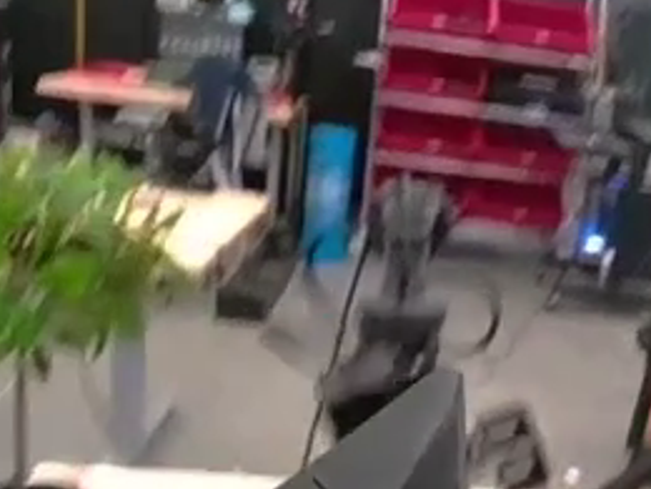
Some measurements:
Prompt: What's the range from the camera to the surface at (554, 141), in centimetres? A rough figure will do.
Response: 474 centimetres.

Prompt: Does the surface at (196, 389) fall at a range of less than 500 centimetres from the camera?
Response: Yes.

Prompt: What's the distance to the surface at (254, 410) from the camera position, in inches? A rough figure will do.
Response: 124 inches.

